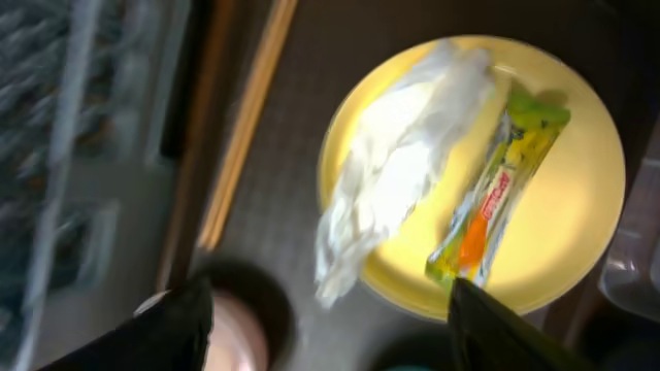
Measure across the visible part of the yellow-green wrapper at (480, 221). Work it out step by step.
True size ≈ 14.1 cm
Endpoints: (445, 292), (540, 102)
Size in the image = √((540 − 445)² + (292 − 102)²) = 212 px
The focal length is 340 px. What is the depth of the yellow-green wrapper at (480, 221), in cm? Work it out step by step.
Depth = focal length × true size / size in the image = 340 × 14.1 / 212 = 22.6 cm
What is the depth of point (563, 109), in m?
0.21
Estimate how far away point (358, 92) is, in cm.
24.4
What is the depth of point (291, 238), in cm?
27.5
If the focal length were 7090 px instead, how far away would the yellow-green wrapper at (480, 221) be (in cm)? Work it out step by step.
Depth = focal length × true size / size in the image = 7090 × 14.1 / 212 = 471.6 cm
